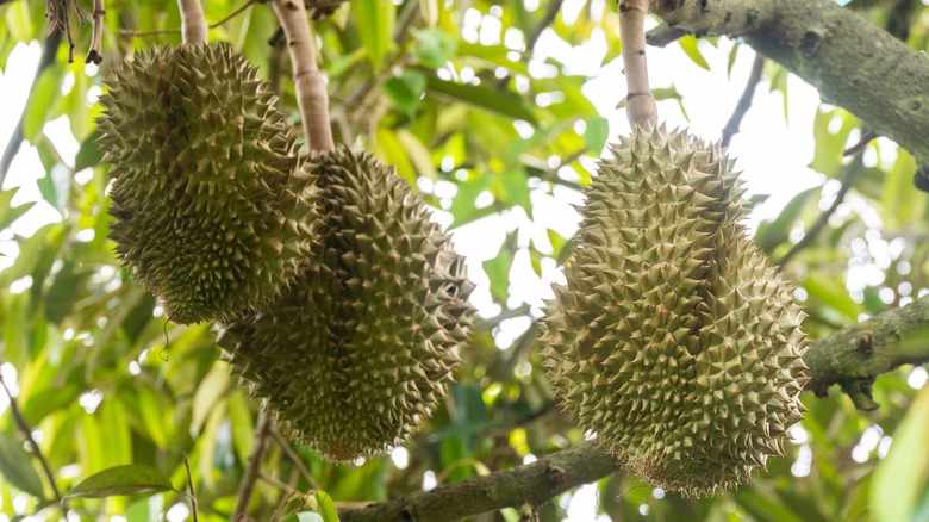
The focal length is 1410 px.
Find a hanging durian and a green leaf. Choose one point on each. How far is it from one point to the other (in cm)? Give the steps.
Hanging durian: pixel (359, 317), depth: about 115.3 cm
Green leaf: pixel (123, 482), depth: about 116.6 cm
Difference across the image: about 23.9 cm
Depth difference = 116.6 - 115.3 = 1.3 cm
Total distance = sqrt(difference across the image^2 + depth difference^2) = sqrt(23.9^2 + 1.3^2) = 23.9 cm
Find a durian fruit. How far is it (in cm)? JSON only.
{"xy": [674, 319], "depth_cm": 100.7}
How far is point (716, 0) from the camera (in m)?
1.152
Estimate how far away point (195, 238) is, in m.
1.079
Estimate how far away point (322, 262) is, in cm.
116.7
